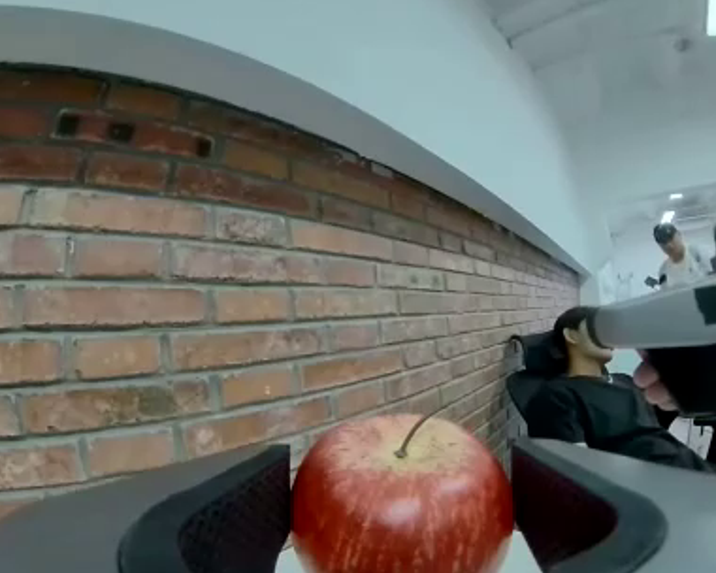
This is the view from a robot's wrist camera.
the spot at pixel column 193, row 364-to-spot at pixel column 398, row 110 depth gap: 4.6 inches
the spot at pixel column 438, row 426 camera distance: 3.2 inches
the spot at pixel column 375, row 281/the spot at pixel column 409, row 232 closer to camera: the spot at pixel column 375, row 281
